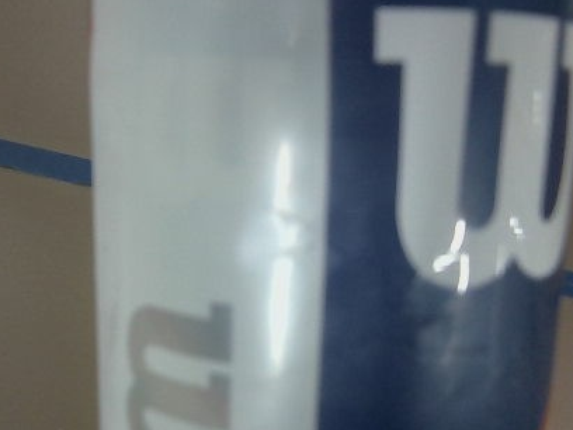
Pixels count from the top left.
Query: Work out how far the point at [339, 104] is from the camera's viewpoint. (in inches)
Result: 3.1in
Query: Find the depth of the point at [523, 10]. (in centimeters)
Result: 9.6cm
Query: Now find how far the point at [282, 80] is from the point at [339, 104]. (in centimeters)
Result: 0.7cm
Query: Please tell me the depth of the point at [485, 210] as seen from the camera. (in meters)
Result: 0.094m
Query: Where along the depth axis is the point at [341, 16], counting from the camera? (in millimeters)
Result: 78mm
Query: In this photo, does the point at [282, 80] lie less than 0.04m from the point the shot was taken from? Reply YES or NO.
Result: NO
